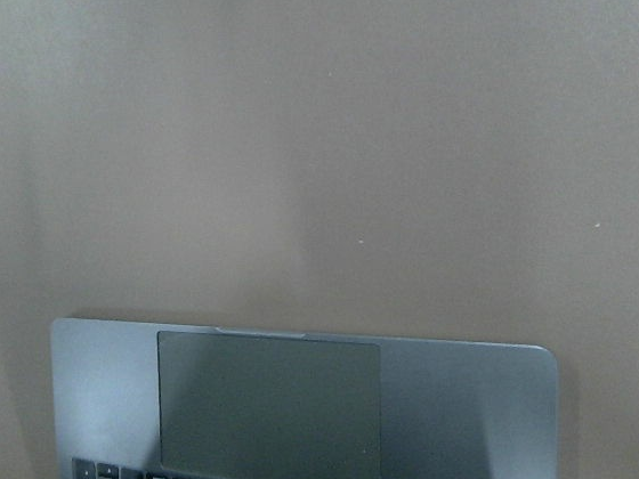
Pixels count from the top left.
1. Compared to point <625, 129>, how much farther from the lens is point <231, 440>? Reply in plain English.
Just about 2.5 inches.
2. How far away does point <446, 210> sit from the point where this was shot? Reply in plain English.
Looks like 10.6 inches.
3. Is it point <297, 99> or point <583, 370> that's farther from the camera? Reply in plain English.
Point <297, 99>, it's more distant.
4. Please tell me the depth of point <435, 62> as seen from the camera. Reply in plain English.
10.6 inches from the camera.
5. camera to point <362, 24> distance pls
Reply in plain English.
11.0 inches or so.
